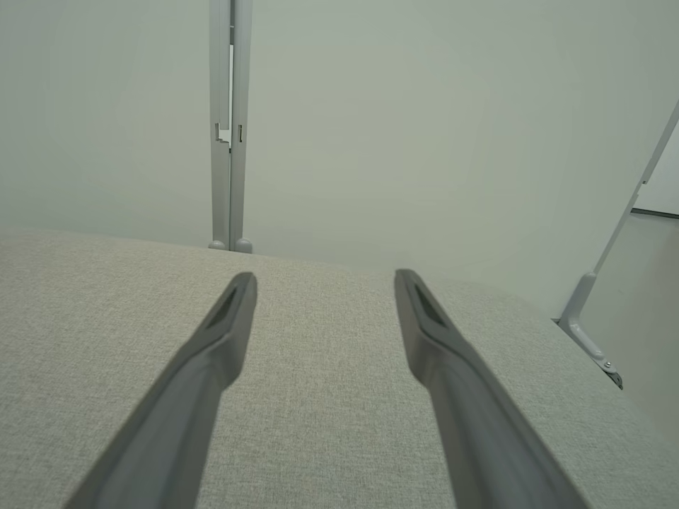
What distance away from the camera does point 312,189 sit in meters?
0.752

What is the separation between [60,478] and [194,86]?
0.640m

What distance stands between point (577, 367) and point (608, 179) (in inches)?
24.36

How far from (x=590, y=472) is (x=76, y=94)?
2.926ft

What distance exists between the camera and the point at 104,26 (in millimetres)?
570

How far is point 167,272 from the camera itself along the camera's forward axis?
39.0cm

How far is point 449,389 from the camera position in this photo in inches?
2.83

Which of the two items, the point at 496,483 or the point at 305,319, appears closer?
the point at 496,483

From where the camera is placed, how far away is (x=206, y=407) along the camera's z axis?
2.68 inches

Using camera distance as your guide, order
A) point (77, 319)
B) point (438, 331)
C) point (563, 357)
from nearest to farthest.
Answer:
point (438, 331) < point (77, 319) < point (563, 357)

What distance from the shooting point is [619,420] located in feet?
1.033

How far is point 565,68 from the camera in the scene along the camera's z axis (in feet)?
2.259

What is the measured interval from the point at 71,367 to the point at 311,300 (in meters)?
0.224

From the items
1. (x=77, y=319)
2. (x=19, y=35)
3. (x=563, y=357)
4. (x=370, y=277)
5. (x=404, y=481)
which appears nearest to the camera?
(x=404, y=481)

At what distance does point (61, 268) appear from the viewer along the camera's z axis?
0.358 metres

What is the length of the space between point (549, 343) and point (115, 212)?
807mm

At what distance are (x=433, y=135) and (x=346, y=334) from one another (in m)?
0.534

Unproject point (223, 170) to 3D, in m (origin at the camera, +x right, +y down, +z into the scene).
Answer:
(-0.240, -0.174, 0.707)

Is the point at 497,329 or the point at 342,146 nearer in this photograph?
the point at 497,329

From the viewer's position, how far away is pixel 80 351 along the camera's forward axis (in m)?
0.261

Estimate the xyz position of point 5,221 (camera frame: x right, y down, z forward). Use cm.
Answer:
(-73.5, -7.3, 70.0)

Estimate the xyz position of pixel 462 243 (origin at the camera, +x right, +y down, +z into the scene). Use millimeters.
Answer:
(288, -26, 845)

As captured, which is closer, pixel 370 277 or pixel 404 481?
pixel 404 481
